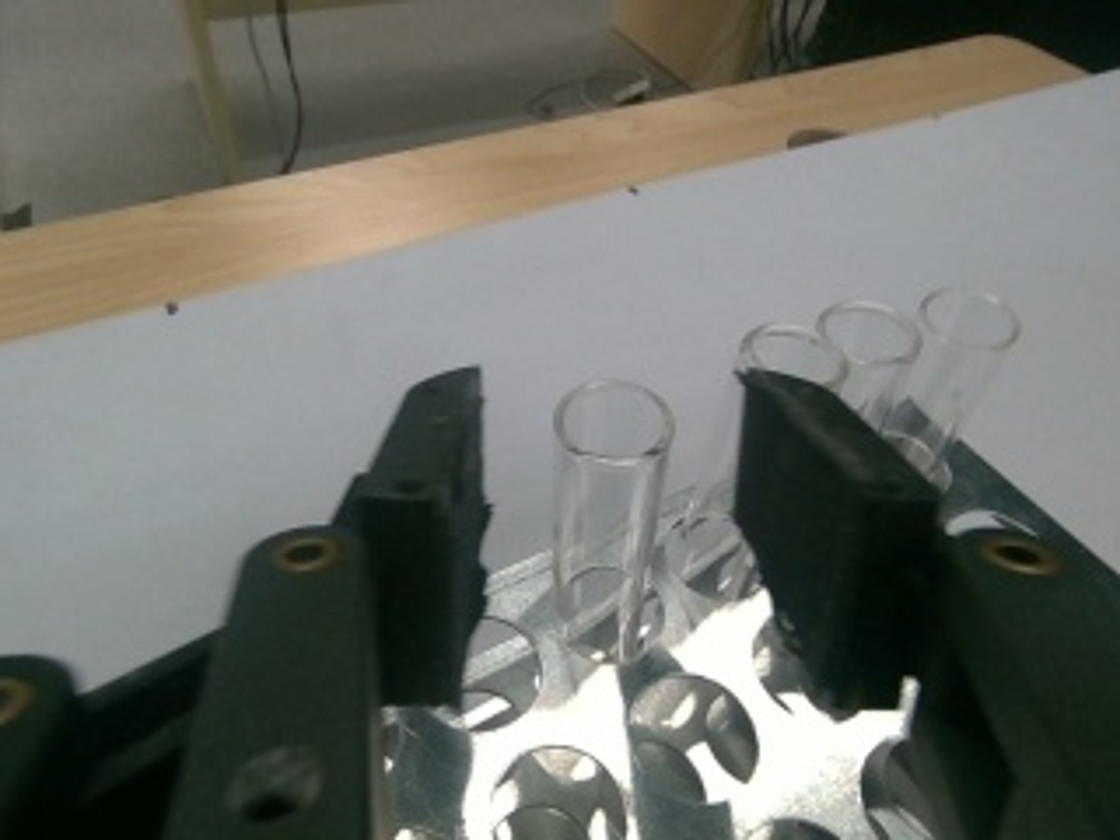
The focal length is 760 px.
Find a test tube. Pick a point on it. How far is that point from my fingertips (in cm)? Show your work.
Where the fingertips would meet: pixel (602, 433), depth ≈ 11.2 cm
Test tube: pixel (603, 470), depth ≈ 9.5 cm
Ahead = object depth − fingertip depth = 9.5 − 11.2 = -1.7 cm
Right of the fingertips ≈ -0.1 cm
Down from the fingertips ≈ 0.4 cm
Straight-line distance = √(ahead² + right² + down²) = √((-1.7)² + (-0.1)² + 0.4²) = 1.7 cm
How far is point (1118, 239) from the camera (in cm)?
34.9
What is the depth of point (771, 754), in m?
0.112
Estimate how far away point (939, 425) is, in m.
0.128
